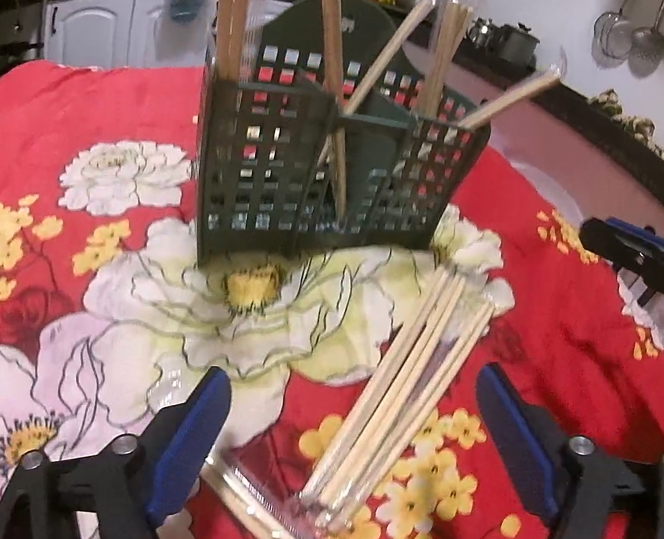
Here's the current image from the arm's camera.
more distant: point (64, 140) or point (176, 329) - Point (64, 140)
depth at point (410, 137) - 19.8 centimetres
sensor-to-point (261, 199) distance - 19.8 centimetres
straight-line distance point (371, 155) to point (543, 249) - 24.2 centimetres
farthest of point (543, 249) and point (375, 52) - Point (543, 249)
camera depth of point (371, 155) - 20.3 centimetres
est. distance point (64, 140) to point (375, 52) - 28.6 centimetres
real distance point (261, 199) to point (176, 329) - 8.5 centimetres
